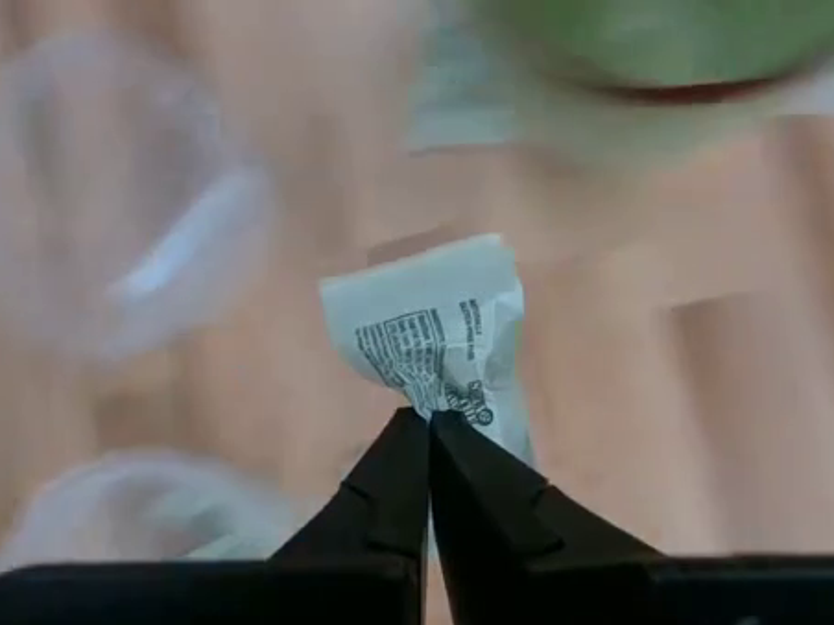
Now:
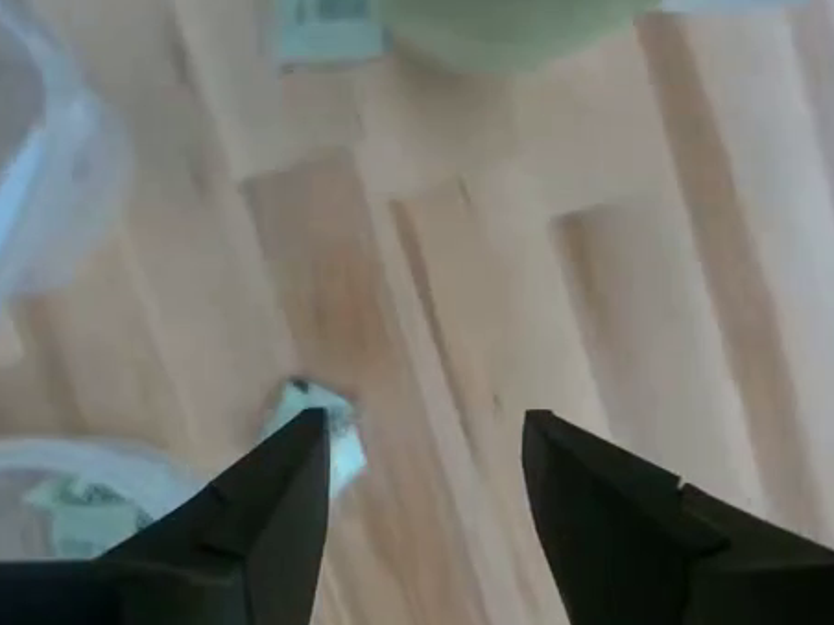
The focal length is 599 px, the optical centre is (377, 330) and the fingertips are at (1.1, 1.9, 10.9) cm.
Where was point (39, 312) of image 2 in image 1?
[189, 346]
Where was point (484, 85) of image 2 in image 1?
[610, 177]
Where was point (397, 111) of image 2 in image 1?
[522, 195]
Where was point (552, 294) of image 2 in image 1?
[660, 380]
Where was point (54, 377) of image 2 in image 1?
[194, 404]
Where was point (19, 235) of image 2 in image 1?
[182, 279]
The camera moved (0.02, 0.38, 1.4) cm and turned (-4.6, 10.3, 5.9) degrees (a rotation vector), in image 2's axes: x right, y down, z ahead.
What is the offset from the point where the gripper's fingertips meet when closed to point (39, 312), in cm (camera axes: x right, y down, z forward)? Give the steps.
Same point in image 1: (189, 346)
Lens distortion: small
Corrected for the turn = (189, 346) rotated by (4.6, -10.3, -5.9) degrees = (63, 324)
Shift in x = 63 - 39 = 24 px
Pixels from centre = 63 - 377 = -314 px
Depth = (focal length * move right - pixels from centre * move ahead) / shift = (599 * 0.02 - (-314) * 1.4) / 24 = (11.98 - (-439.6)) / 24 = 451.58 / 24 = 18.8 cm
Right of the camera = (x - centre x) * depth / focal length = (39 - 377) * 18.8 / 599 = -10.6 cm
Down from the camera = (y - centre y) * depth / focal length = (312 - 330) * 18.8 / 599 = -0.6 cm
Offset = (right, down, depth) - fingertips = (-10.6, -0.6, 18.8) - (1.1, 1.9, 10.9) = (-11.7, -2.5, 7.9) cm
Would closing now pinch that exact spot? no
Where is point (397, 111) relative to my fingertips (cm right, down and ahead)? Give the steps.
Same point in image 1: (522, 195)
Lens distortion: small
Corrected for the turn = (522, 195) rotated by (4.6, -10.3, -5.9) degrees = (397, 139)
Shift in y = 139 - 111 = 28 px
Pixels from centre = 139 - 330 = -191 px
Depth = (focal length * move down - pixels from centre * move ahead) / shift = (599 * 0.38 - (-191) * 1.4) / 28 = (227.62 - (-267.4)) / 28 = 495.02 / 28 = 17.7 cm
Right of the camera = (x - centre x) * depth / focal length = (397 - 377) * 17.7 / 599 = 0.6 cm
Down from the camera = (y - centre y) * depth / focal length = (111 - 330) * 17.7 / 599 = -6.5 cm
Offset = (right, down, depth) - fingertips = (0.6, -6.5, 17.7) - (1.1, 1.9, 10.9) = (-0.5, -8.4, 6.8) cm
Would closing now pinch that exact spot? no
